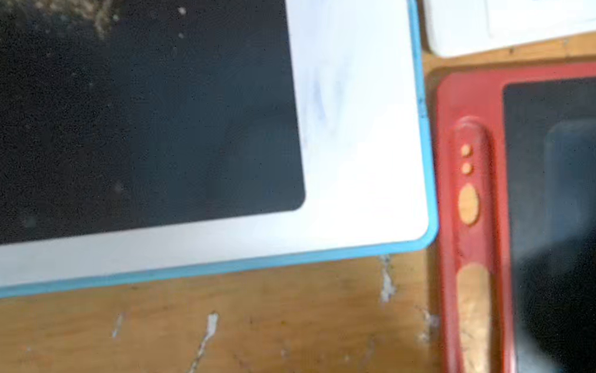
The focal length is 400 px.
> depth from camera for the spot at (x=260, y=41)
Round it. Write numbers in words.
nine centimetres
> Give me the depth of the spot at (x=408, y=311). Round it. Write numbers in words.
nine centimetres
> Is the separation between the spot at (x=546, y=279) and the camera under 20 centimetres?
yes
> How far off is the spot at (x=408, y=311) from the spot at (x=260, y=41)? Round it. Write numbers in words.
seven centimetres
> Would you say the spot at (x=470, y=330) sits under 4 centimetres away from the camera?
no
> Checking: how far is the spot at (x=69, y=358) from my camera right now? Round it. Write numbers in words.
ten centimetres
